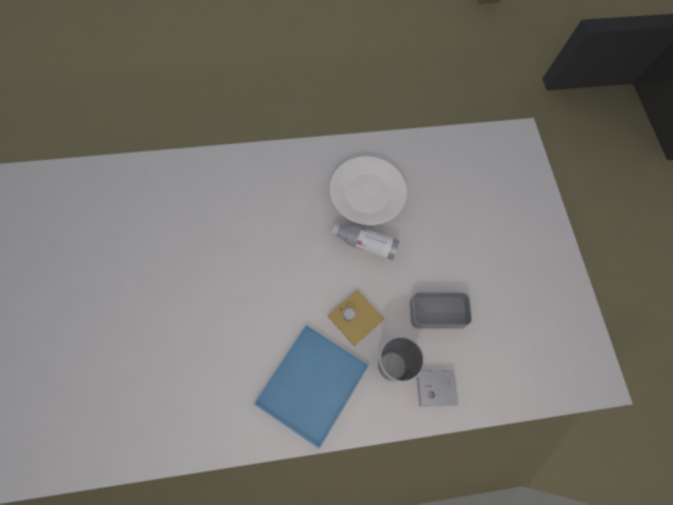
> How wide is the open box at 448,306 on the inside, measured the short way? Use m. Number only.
0.072
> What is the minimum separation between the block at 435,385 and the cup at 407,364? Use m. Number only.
0.020
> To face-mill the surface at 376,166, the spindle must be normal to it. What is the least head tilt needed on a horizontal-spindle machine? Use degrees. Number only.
62
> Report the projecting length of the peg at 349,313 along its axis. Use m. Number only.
0.026
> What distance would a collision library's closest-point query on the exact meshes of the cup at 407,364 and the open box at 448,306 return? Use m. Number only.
0.066
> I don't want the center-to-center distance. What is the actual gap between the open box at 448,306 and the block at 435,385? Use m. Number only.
0.094
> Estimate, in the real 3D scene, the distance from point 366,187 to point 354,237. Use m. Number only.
0.163
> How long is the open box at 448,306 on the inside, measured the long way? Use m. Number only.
0.125
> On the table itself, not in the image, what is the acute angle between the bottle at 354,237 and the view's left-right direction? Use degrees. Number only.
19
